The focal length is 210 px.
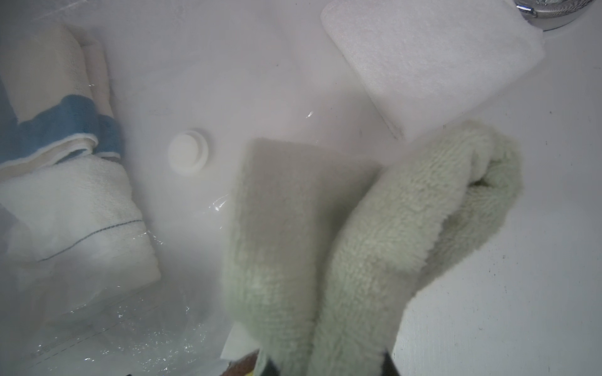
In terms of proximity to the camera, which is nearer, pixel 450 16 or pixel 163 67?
pixel 450 16

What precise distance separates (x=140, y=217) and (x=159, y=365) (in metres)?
0.163

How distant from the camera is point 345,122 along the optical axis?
9.58 inches

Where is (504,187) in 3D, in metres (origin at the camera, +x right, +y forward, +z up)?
(0.071, 0.074, 0.001)

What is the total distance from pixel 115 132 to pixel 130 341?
0.245 meters

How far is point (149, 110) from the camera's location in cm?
28.0

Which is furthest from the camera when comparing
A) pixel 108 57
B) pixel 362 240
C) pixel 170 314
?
pixel 108 57

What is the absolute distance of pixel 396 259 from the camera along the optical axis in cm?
6.7

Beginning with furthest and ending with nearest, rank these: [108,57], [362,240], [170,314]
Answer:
[108,57] > [170,314] > [362,240]

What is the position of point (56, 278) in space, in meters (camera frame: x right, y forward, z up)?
(-0.312, 0.266, -0.105)

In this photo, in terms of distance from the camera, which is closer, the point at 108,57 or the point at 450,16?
the point at 450,16

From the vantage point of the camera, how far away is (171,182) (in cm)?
26.7

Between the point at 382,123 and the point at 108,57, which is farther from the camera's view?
the point at 108,57

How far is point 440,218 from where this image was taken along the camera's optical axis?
0.217ft

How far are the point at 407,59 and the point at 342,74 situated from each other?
69mm

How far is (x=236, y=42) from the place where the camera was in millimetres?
278

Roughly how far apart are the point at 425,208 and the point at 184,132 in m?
0.288

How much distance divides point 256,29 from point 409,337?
382 mm

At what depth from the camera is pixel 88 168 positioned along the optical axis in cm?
27.4

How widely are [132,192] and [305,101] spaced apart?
24.5 centimetres

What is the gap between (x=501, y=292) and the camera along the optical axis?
206 millimetres

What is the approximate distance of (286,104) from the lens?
0.258 metres

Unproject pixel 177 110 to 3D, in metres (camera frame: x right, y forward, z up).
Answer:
(-0.164, 0.275, 0.097)
